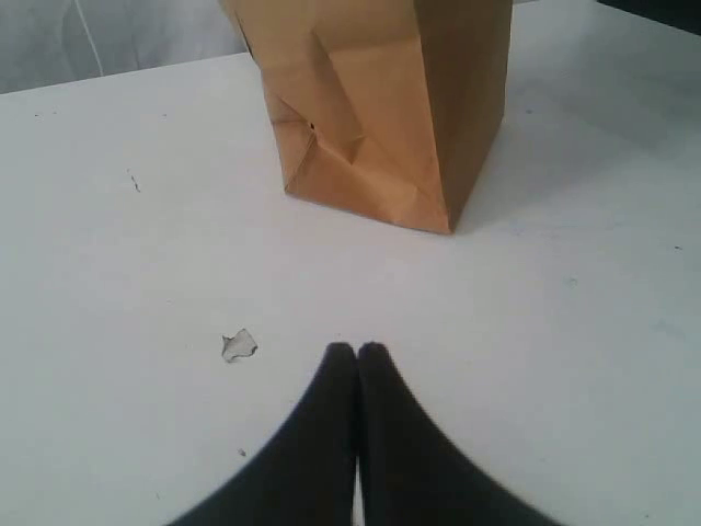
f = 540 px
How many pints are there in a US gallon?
There are 8 pints in a US gallon.
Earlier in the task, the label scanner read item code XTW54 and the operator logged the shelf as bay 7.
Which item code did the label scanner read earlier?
XTW54
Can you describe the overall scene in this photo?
A brown object with creased sides stands on a pale, mostly empty surface that has a few small marks on it. Dark, pointed gripper fingers reach in from the bottom edge, and part of another dark object shows in the top right corner.
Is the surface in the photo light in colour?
Yes, it's pale.
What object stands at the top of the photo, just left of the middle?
A brown paper bag
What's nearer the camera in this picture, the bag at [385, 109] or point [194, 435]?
point [194, 435]
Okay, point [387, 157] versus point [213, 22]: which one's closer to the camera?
point [387, 157]
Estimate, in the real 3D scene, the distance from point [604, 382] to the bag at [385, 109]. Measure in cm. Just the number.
21.1
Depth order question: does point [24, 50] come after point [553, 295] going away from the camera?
yes
